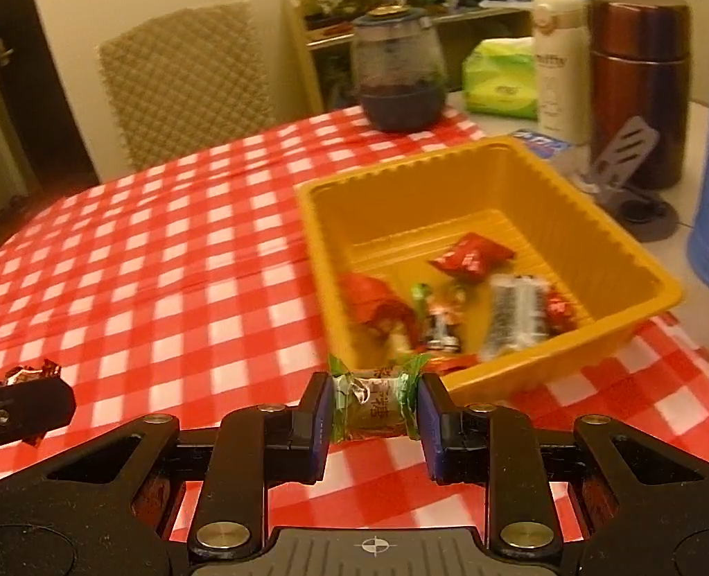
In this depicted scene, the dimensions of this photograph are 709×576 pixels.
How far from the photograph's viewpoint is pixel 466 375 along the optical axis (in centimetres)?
26.6

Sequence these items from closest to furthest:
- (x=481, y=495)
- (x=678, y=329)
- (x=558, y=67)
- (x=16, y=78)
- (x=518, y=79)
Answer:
(x=481, y=495), (x=678, y=329), (x=558, y=67), (x=518, y=79), (x=16, y=78)

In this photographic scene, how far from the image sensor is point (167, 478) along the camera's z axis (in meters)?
0.082

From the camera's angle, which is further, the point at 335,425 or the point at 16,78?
the point at 16,78

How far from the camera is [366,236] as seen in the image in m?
0.490

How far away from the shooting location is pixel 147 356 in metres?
0.427

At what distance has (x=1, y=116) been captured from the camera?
2628mm

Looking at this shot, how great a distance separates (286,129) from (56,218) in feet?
1.313

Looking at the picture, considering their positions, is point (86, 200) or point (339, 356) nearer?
point (339, 356)

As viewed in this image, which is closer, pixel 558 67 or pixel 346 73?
pixel 558 67

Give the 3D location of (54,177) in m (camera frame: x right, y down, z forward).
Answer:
(-2.031, -0.714, 3.024)

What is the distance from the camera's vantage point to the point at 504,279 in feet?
1.271

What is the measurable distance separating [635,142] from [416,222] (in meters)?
0.222

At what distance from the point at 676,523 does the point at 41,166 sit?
3708 millimetres

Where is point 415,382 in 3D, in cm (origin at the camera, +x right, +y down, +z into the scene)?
(1.6, 2.5, 13.5)

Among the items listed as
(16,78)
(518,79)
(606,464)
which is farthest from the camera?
(16,78)

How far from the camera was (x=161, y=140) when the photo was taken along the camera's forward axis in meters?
1.294

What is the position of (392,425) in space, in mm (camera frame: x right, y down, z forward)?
(10, 36, 134)

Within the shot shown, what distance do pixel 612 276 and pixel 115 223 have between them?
0.601m

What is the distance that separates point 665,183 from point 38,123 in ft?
11.341

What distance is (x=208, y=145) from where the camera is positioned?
52.38 inches

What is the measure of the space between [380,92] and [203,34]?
0.791 meters

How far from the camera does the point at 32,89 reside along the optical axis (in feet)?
8.713
